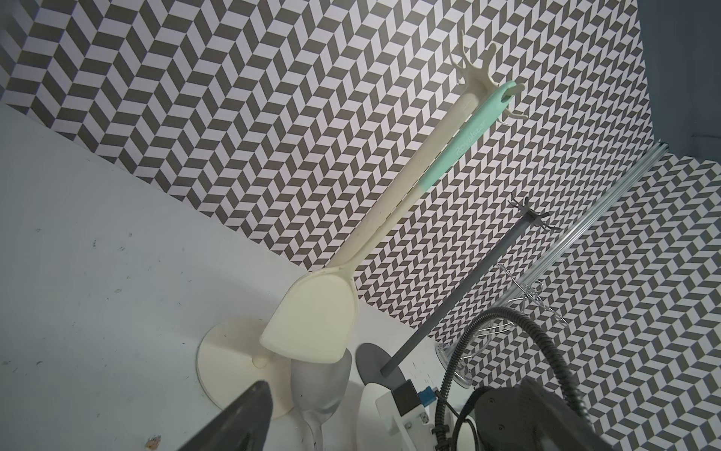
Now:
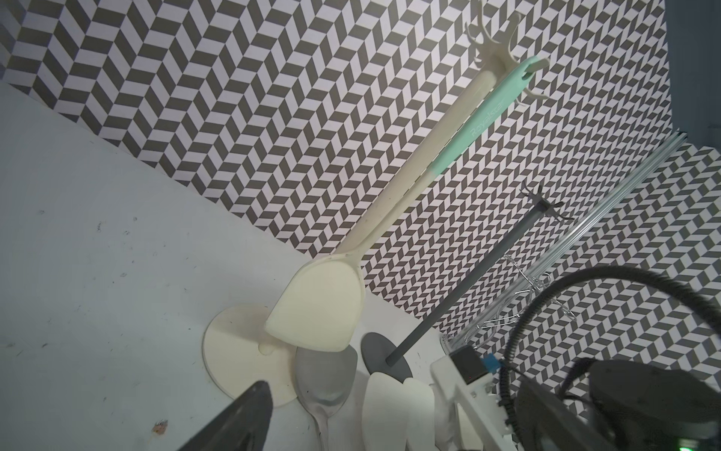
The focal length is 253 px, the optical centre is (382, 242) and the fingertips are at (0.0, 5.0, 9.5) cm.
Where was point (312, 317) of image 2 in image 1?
[305, 329]
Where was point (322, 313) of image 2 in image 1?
[315, 325]
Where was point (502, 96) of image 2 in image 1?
[483, 118]
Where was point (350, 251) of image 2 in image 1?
[343, 265]
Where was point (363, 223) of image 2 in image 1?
[355, 237]
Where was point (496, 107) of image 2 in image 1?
[478, 127]
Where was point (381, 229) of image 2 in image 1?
[373, 243]
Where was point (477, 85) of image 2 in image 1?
[461, 106]
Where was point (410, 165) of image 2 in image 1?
[401, 179]
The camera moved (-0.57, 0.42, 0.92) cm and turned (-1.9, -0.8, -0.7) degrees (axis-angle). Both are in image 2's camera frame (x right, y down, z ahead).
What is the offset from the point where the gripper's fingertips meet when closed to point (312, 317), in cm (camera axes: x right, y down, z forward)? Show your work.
Same point in image 1: (305, 329)
Lens distortion: small
With the camera's turn undone = (305, 329) rotated by (1.9, 0.8, 0.7) degrees = (309, 318)
Shift in x = 309 - 312 = -3 px, too small to triangulate
Depth by eye ~ 25.8 cm
Right of the camera ~ -7.2 cm
Down from the camera ~ 7.2 cm
From the fingertips = (right, down, depth) - fingertips = (-7.2, 7.2, 25.8) - (0.0, 5.0, 9.5) = (-7.2, 2.2, 16.3) cm
Between the fingers? no
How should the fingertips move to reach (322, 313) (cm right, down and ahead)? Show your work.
Same point in image 1: (315, 325)
Lens distortion: small
With the camera's turn undone = (315, 325) rotated by (1.9, 0.8, 0.7) degrees = (318, 315)
Shift in x = 318 - 322 = -4 px, too small to triangulate
Depth by eye ~ 26.2 cm
Right of the camera ~ -6.2 cm
Down from the camera ~ 7.0 cm
From the fingertips = (right, down, depth) - fingertips = (-6.2, 7.0, 26.2) - (0.0, 5.0, 9.5) = (-6.2, 2.0, 16.7) cm
Between the fingers? no
